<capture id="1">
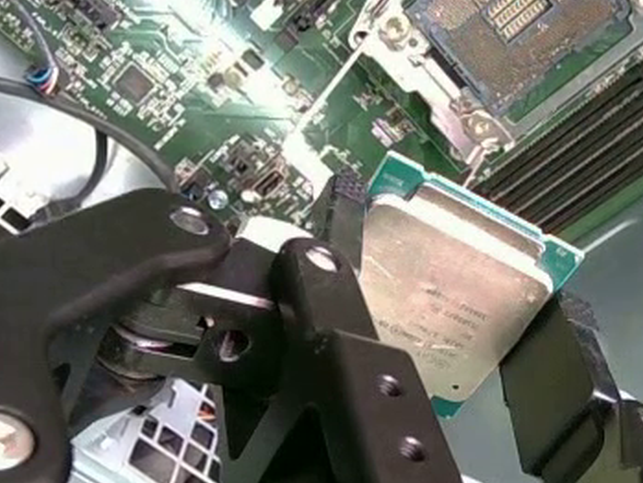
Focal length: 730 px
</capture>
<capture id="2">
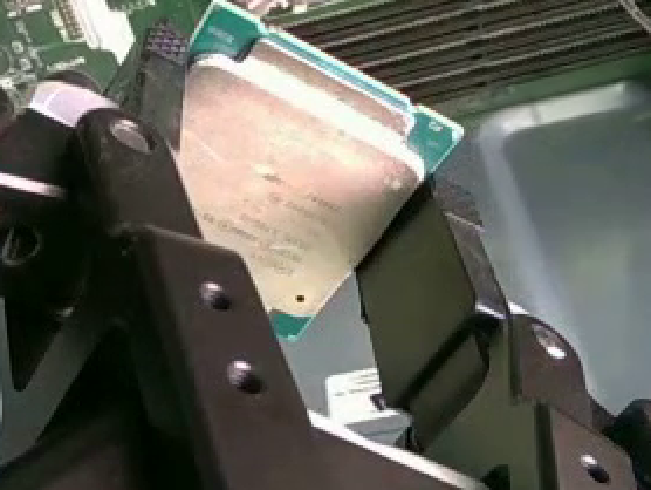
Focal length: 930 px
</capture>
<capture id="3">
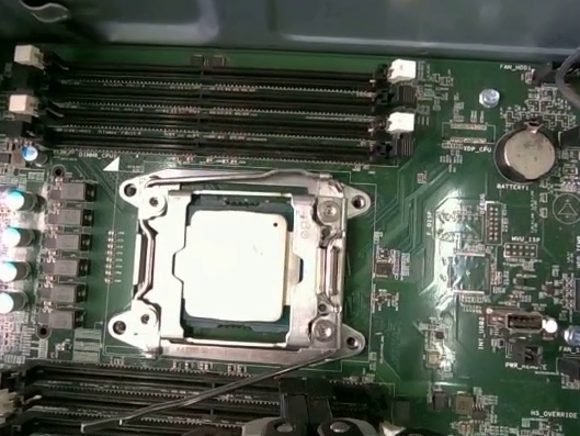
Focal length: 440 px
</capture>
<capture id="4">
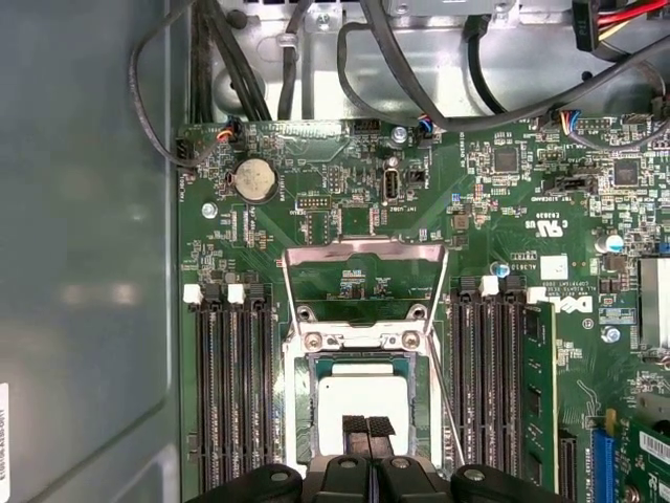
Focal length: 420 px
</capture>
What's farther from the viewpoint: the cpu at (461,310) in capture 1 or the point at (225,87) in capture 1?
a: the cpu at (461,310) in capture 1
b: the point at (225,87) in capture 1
b
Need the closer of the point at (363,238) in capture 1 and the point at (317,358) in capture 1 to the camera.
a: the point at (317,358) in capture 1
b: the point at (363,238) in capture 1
a
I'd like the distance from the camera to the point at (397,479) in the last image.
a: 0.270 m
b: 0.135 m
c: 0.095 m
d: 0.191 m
c
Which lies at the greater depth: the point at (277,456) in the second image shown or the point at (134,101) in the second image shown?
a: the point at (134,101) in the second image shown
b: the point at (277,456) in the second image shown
a
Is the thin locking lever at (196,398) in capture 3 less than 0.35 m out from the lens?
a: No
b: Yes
b
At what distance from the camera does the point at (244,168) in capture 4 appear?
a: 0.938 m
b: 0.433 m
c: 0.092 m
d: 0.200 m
d
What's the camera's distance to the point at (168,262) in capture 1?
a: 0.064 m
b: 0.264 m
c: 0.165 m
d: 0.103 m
d
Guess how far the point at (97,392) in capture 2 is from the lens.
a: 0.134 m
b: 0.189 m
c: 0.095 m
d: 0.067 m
c
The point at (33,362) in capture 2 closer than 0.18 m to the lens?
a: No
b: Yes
b
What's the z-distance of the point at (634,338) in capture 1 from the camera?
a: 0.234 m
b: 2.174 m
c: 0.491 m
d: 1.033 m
a
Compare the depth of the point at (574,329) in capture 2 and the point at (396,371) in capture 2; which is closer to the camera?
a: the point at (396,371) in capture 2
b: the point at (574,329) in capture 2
a
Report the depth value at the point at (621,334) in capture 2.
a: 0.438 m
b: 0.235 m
b
